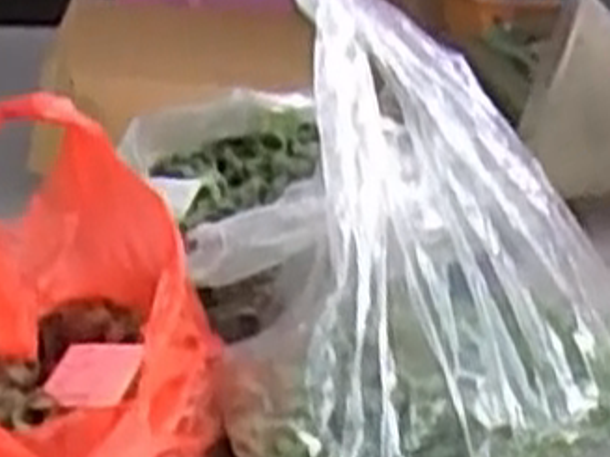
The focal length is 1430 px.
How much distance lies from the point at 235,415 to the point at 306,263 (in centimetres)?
12.6

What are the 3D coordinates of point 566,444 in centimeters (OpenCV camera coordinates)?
(13.8, 11.5, 74.6)

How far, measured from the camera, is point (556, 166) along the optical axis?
3.458ft

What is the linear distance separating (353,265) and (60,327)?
0.19 m

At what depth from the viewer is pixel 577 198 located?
3.675 feet

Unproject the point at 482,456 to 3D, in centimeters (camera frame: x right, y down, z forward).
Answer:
(9.0, 11.6, 72.3)

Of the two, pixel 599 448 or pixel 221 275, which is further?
pixel 221 275

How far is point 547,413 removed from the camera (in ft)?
2.47

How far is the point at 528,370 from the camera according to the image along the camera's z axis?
78.7cm

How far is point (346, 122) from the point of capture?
80.4 cm

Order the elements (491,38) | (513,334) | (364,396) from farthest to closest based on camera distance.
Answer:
(491,38) > (513,334) > (364,396)

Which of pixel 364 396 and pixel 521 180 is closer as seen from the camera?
pixel 364 396

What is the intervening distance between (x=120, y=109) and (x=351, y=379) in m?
0.47

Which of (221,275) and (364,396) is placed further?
(221,275)

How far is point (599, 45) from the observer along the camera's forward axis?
107.9 cm

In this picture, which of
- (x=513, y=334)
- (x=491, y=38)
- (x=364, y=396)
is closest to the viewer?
(x=364, y=396)

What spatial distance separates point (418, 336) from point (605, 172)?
1.097 feet

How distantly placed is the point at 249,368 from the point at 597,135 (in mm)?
378

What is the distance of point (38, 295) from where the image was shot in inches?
31.77

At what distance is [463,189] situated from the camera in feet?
2.62

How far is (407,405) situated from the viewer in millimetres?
753

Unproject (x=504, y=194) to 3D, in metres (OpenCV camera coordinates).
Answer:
(0.116, -0.020, 0.822)

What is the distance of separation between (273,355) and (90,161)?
14.1 cm
